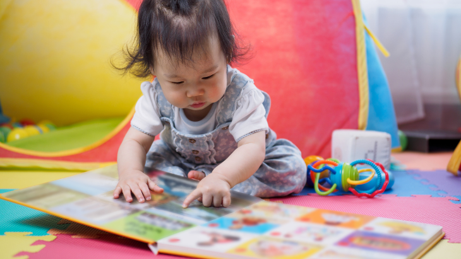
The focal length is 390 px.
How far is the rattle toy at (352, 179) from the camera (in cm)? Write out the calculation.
Endpoints: (306, 175), (389, 177)
Real size ≈ 18.6 cm
Apparent size = sqrt((389 - 306)^2 + (177 - 175)^2) = 83 px
Distance from the camera = focal length * real size / apparent size = 390 * 18.6 / 83 = 87.4 cm
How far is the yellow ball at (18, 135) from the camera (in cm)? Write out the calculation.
Endpoints: (6, 139), (28, 133)
Real size ≈ 8.6 cm
Apparent size = sqrt((28 - 6)^2 + (139 - 133)^2) = 23 px
Distance from the camera = focal length * real size / apparent size = 390 * 8.6 / 23 = 145.8 cm
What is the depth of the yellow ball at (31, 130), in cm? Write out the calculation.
Endpoints: (23, 128), (40, 133)
Real size ≈ 7.0 cm
Apparent size = sqrt((40 - 23)^2 + (133 - 128)^2) = 18 px
Distance from the camera = focal length * real size / apparent size = 390 * 7.0 / 18 = 151.7 cm
